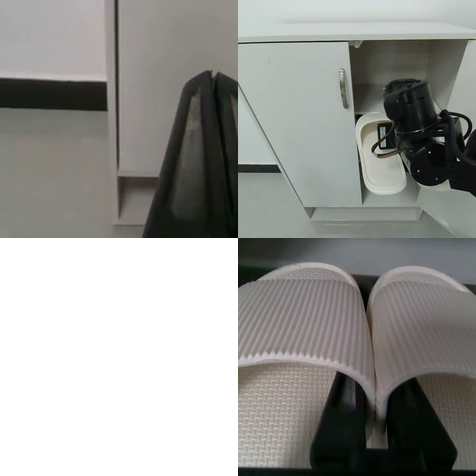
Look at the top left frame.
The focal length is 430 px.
> Need to know the nearer one: the surface at (182, 48) or the surface at (69, 216).
The surface at (182, 48)
> Compare the surface at (49, 53) with the surface at (176, 72): which one is closer to the camera?
The surface at (176, 72)
> Which lies at the greater depth: the surface at (19, 98) or the surface at (155, 57)?
The surface at (19, 98)
> is the camera less than 200 millimetres away from the surface at (228, 55)
Reply YES or NO.
NO
